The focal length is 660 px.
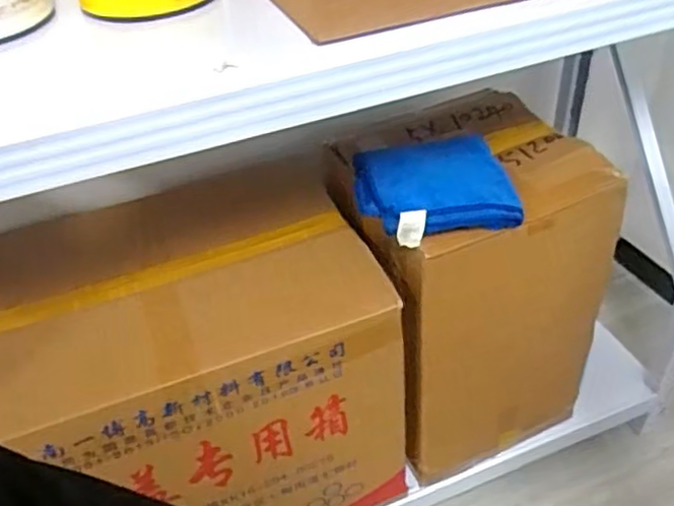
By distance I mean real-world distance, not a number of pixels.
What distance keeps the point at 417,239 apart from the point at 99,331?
40.3 cm

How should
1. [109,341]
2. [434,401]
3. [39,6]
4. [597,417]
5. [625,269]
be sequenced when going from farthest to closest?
[625,269]
[597,417]
[434,401]
[109,341]
[39,6]

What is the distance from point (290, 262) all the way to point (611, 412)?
0.693m

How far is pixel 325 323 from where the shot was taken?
772 mm

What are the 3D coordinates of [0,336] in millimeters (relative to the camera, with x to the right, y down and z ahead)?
(-423, 105, 824)

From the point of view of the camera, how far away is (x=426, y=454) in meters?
1.028

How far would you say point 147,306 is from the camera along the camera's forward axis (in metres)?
0.834

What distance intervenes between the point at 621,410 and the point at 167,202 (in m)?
0.874

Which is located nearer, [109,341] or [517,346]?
[109,341]

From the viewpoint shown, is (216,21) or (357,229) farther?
(357,229)

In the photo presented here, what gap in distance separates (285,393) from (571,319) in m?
0.458

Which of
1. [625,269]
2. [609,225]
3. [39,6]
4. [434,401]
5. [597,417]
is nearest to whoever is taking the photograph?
[39,6]

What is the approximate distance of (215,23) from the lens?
70.9 cm

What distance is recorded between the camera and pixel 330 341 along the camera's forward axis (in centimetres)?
78.1

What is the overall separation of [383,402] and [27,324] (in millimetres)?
476

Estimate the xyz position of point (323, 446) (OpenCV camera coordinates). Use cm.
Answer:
(-1.9, 26.7, 90.6)

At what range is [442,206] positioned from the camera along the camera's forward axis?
2.514 ft

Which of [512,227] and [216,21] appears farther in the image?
[512,227]

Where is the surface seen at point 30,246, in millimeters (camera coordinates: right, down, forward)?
(-465, -10, 996)

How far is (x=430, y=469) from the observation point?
1054mm

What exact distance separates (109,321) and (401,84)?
473mm

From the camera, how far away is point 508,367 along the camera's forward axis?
39.85 inches

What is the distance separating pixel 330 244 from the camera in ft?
2.904
